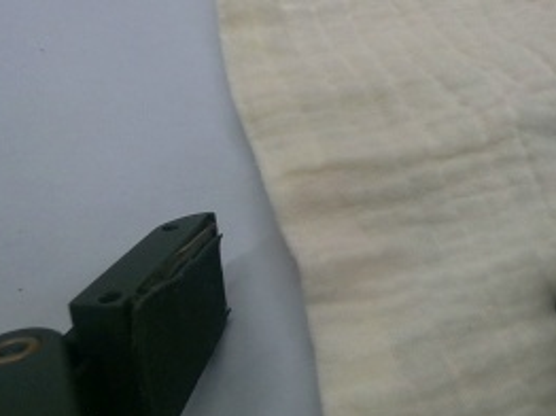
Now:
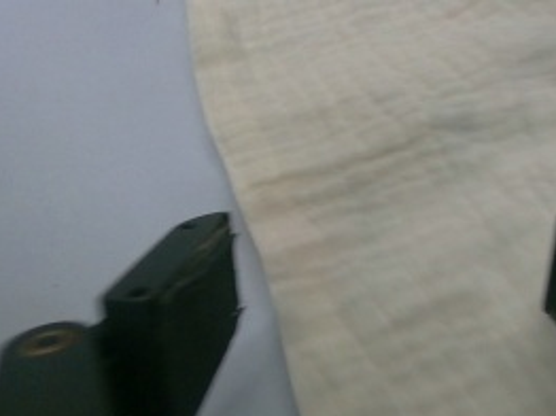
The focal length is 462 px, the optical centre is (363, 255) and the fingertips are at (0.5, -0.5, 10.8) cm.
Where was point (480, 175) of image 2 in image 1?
out of view
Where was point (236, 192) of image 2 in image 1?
[267, 180]
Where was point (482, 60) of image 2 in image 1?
out of view
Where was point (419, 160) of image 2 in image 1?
[500, 166]
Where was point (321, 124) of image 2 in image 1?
[378, 109]
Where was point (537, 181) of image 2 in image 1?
out of view
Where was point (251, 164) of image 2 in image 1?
[288, 148]
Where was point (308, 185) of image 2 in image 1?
[360, 181]
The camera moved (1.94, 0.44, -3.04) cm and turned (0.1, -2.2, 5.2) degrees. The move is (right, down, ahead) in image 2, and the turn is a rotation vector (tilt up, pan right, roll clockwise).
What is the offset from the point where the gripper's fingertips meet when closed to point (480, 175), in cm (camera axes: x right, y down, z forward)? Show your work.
Match in image 1: out of view, so can't triangulate
Depth ~ 14.5 cm
Right of the camera = (x - centre x) * depth / focal length = (480 - 363) * 14.5 / 462 = 3.7 cm
Down from the camera = (y - centre y) * depth / focal length = (175 - 255) * 14.5 / 462 = -2.5 cm
From the fingertips = (right, down, depth) - fingertips = (3.7, -2.5, 14.5) - (0.5, -0.5, 10.8) = (3.2, -2.0, 3.7) cm
Is that point where the fingertips would close? no
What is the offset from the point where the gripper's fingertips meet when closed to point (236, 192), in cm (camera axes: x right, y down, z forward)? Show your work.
Match in image 1: (267, 180)
Lens distortion: small
Corrected for the turn = (267, 180) rotated by (-0.1, 2.2, -5.2) degrees = (279, 190)
Parallax in x = 279 - 236 = 43 px
Pixels from centre = 279 - 363 = -84 px
Depth = (focal length * move right - pixels from centre * move ahead) / parallax = (462 * 1.94 - (-84) * (-3.04)) / 43 = (896.28 - 255.36) / 43 = 640.92 / 43 = 14.9 cm
Right of the camera = (x - centre x) * depth / focal length = (236 - 363) * 14.9 / 462 = -4.1 cm
Down from the camera = (y - centre y) * depth / focal length = (192 - 255) * 14.9 / 462 = -2.0 cm
From the fingertips = (right, down, depth) - fingertips = (-4.1, -2.0, 14.9) - (0.5, -0.5, 10.8) = (-4.6, -1.5, 4.1) cm
Is that point where the fingertips would close? no
